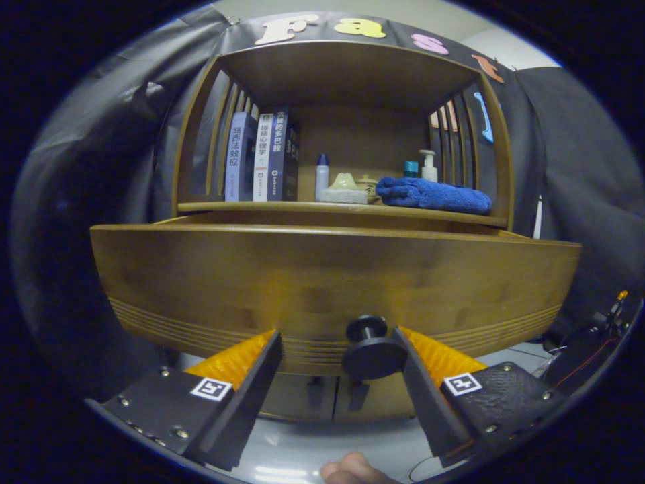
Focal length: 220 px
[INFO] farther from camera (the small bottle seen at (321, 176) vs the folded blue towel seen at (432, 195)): the small bottle
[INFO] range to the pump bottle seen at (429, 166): 50cm
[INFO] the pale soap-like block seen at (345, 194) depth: 32cm
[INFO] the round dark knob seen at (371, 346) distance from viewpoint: 10cm
